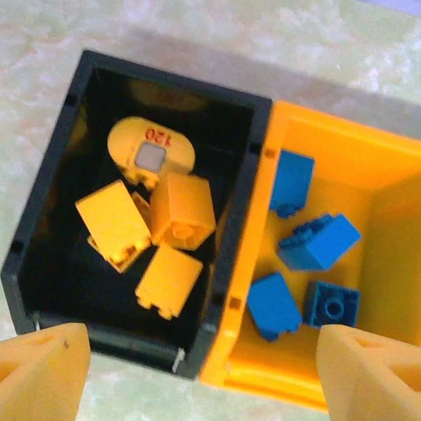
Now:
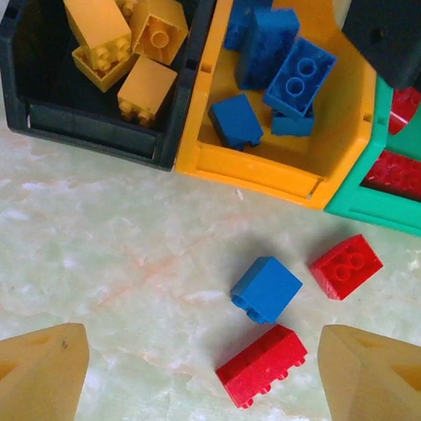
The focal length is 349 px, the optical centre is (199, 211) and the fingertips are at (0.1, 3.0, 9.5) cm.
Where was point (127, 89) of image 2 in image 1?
[147, 286]
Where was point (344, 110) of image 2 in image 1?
[397, 315]
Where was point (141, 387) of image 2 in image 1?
out of view
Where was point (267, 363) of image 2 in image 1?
out of view
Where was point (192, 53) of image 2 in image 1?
[218, 284]
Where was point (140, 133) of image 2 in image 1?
[159, 349]
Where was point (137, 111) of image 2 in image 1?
[158, 306]
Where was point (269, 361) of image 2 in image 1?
out of view
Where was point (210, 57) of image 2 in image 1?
[241, 288]
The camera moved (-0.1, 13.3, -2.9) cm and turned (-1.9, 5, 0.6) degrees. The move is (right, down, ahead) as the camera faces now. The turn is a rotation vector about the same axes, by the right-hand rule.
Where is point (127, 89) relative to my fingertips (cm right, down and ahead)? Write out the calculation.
Same point in image 1: (147, 286)
Lens distortion: small
Without the rotation = (147, 286) rotated by (1.9, -5, -0.6) degrees = (117, 276)
Parallax in y = 276 - 89 = 187 px
Pixels from centre = 276 - 211 = 65 px
Depth = (focal length * move down - pixels from centre * move ahead) / parallax = (349 * 13.3 - 65 * (-2.9)) / 187 = (4641.7 - (-188.5)) / 187 = 4830.2 / 187 = 25.8 cm
Right of the camera = (x - centre x) * depth / focal length = (127 - 199) * 25.8 / 349 = -5.3 cm
Down from the camera = (y - centre y) * depth / focal length = (89 - 211) * 25.8 / 349 = -9.0 cm
Offset = (right, down, depth) - fingertips = (-5.3, -9.0, 25.8) - (0.1, 3.0, 9.5) = (-5.4, -12.0, 16.3) cm
Between the fingers? no
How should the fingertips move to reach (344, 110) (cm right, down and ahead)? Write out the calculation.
Same point in image 1: (397, 315)
Lens distortion: small
Without the rotation = (397, 315) rotated by (1.9, -5, -0.6) degrees = (358, 296)
Parallax in y = 296 - 110 = 186 px
Pixels from centre = 296 - 211 = 85 px
Depth = (focal length * move down - pixels from centre * move ahead) / parallax = (349 * 13.3 - 85 * (-2.9)) / 186 = (4641.7 - (-246.5)) / 186 = 4888.2 / 186 = 26.3 cm
Right of the camera: about 11.1 cm
Down from the camera: about -7.7 cm
Offset = (right, down, depth) - fingertips = (11.1, -7.7, 26.3) - (0.1, 3.0, 9.5) = (11.0, -10.7, 16.8) cm
Between the fingers? no
